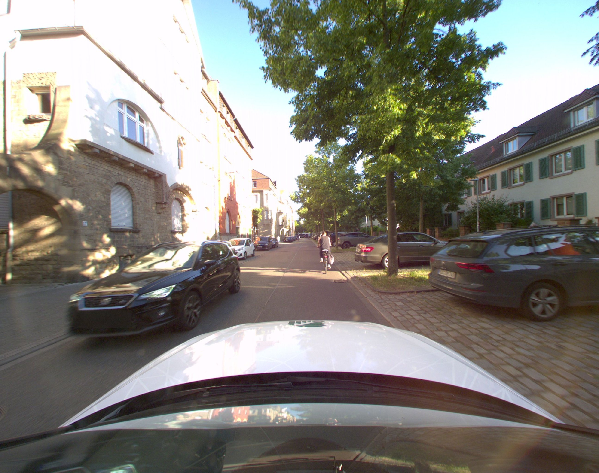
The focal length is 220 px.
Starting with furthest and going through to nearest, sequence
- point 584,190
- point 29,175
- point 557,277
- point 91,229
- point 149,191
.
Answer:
point 584,190
point 149,191
point 91,229
point 29,175
point 557,277

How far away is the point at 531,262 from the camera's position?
11.7 ft

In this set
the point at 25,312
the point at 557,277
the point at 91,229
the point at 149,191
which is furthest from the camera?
the point at 149,191

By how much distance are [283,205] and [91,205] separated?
209ft

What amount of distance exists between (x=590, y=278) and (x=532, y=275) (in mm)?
705

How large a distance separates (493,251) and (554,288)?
0.99 meters

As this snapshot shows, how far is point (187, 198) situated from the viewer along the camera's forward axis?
15258 mm

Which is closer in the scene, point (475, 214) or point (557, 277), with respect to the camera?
point (557, 277)

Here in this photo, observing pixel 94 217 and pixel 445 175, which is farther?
pixel 445 175

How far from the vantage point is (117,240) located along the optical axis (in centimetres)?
956

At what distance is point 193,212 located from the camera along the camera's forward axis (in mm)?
15865

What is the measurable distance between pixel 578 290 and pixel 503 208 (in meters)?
15.6

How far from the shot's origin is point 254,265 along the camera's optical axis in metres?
12.3

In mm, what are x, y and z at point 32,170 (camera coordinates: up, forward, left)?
(1909, 6685, 8074)

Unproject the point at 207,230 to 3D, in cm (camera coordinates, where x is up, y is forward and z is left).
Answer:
(40, 1859, 800)

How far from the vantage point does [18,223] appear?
7966 mm

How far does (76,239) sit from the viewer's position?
7987 mm

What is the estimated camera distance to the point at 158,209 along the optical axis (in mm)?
12111

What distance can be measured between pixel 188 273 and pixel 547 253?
20.1 ft

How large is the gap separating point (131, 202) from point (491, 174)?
26.0m

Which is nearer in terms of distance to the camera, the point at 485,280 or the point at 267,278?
the point at 485,280

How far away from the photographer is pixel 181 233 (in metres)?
14.3

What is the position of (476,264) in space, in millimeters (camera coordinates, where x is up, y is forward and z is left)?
(-495, 3823, -2945)
